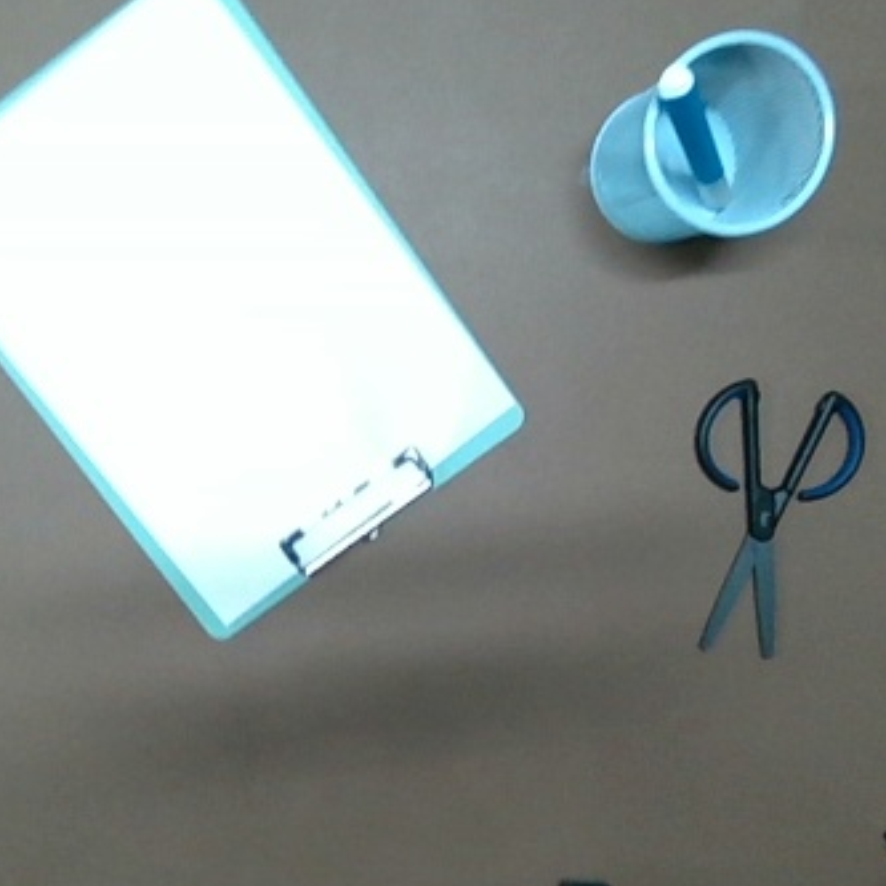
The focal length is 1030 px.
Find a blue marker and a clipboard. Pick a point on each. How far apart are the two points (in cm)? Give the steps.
Blue marker: pixel (677, 94), depth ≈ 45.0 cm
Clipboard: pixel (155, 235), depth ≈ 56.6 cm
Gap across the image ≈ 25.0 cm
Depth gap = 56.6 - 45.0 = 11.6 cm
Straight-line distance = √(gap across the image² + depth gap²) = √(25.0² + 11.6²) = 27.6 cm
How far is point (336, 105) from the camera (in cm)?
55.8
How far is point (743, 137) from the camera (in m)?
0.53
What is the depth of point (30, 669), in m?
0.60
